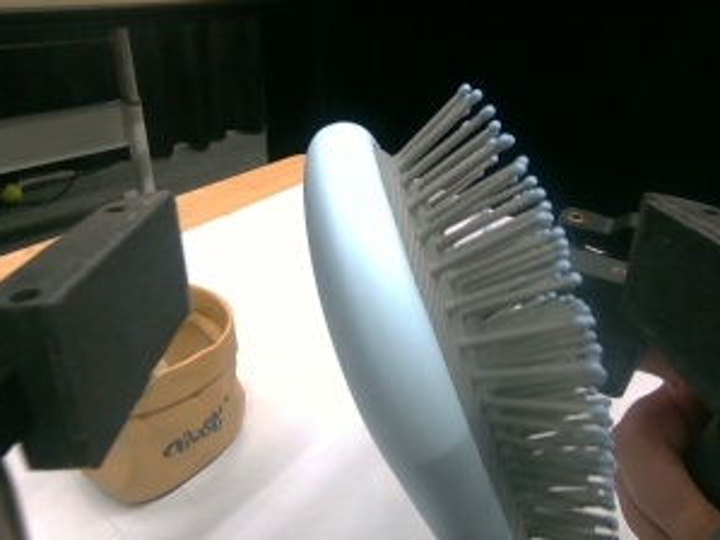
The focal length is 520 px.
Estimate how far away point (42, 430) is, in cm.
6.6
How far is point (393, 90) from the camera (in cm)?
148.9
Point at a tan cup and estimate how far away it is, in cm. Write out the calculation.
Pixel: (179, 413)
Opposite edges: (131, 503), (235, 326)
Span in pixels = sqrt((235 - 131)**2 + (503 - 326)**2) = 205 px
Real span ~ 9.8 cm
Depth = focal length * real span / span in pixels = 520 * 9.8 / 205 = 24.9 cm
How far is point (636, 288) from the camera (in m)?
0.096
